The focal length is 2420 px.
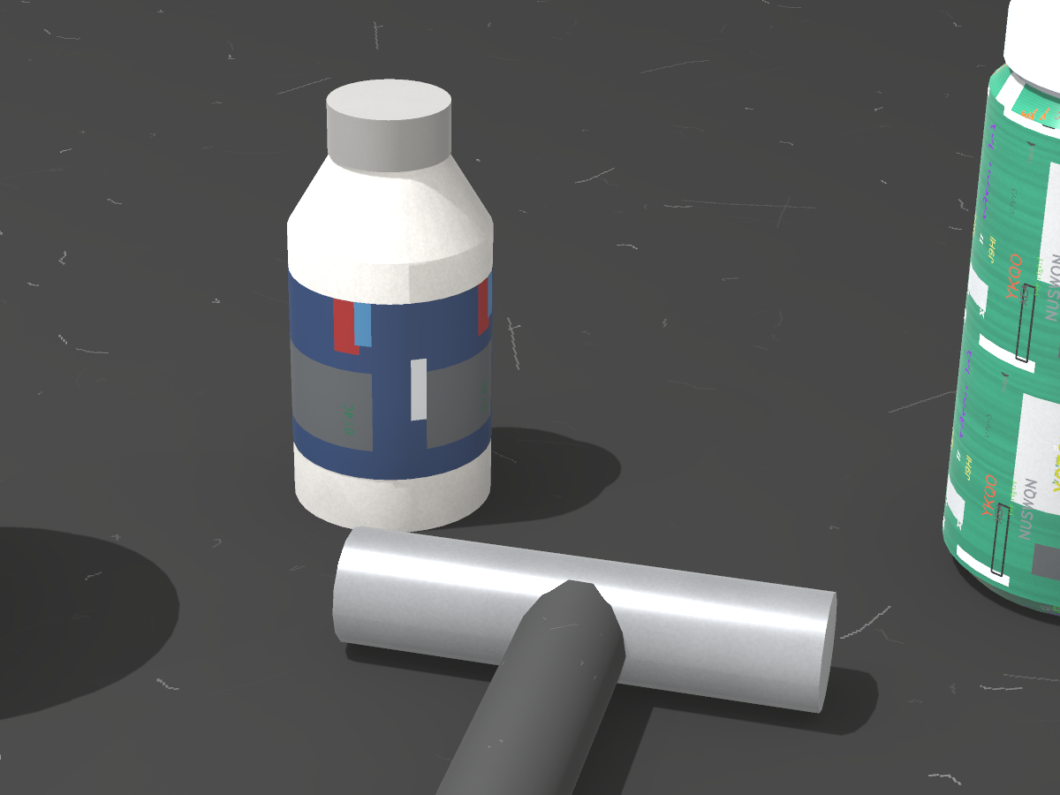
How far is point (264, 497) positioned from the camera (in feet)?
2.032

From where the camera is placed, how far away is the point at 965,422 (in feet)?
1.875

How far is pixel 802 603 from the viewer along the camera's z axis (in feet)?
1.723

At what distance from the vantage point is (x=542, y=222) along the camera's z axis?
2.597 ft

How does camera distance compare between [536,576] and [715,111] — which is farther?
[715,111]

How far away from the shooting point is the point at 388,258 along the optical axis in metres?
0.572

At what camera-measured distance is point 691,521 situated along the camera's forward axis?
0.612m

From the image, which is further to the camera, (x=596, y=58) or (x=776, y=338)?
(x=596, y=58)

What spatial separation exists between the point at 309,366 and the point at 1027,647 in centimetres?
18.5

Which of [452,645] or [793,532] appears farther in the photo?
[793,532]

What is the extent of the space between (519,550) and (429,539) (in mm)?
21

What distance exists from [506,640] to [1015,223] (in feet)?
0.480

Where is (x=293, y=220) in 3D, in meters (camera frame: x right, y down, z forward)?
(-0.058, -0.043, 0.589)

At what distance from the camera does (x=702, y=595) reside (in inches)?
20.81

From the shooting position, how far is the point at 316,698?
0.537m

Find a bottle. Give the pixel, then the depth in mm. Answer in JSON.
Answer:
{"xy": [390, 318], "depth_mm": 578}

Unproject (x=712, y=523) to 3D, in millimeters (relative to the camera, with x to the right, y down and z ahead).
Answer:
(46, 32, 611)

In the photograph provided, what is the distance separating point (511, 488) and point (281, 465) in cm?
6.1
